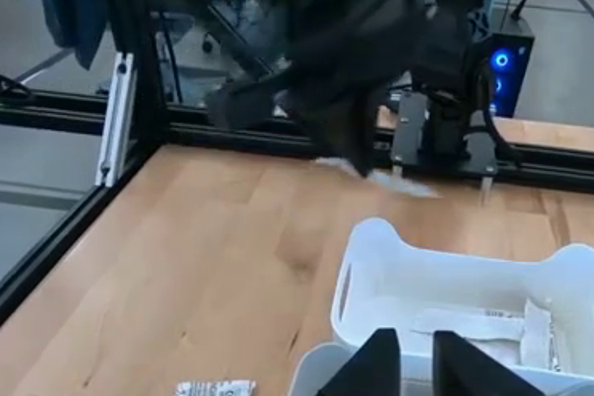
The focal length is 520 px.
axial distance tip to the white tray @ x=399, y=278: 31.9 centimetres
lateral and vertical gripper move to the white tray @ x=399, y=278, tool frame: right 1.3 centimetres, then down 11.1 centimetres
